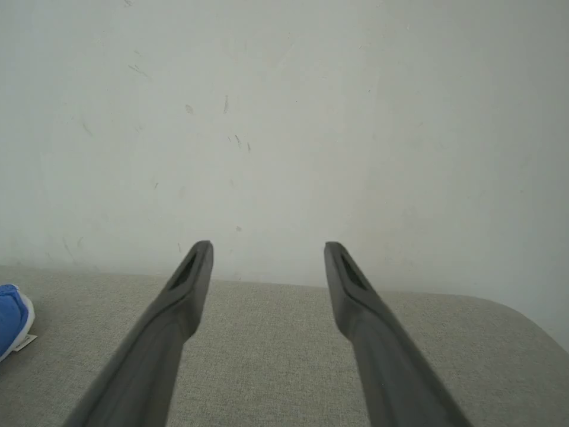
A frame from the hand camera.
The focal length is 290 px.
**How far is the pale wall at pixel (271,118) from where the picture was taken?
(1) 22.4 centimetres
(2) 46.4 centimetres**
(2) 46.4 centimetres

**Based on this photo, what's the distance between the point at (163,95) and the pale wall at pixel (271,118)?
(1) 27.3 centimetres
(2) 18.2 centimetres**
(2) 18.2 centimetres

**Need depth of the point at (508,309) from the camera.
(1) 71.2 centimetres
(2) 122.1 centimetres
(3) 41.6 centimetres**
(3) 41.6 centimetres

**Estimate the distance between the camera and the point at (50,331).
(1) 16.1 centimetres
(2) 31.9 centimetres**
(2) 31.9 centimetres

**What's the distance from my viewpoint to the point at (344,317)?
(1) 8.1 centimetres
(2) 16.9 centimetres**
(1) 8.1 centimetres

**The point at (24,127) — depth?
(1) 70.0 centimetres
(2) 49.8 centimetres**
(2) 49.8 centimetres

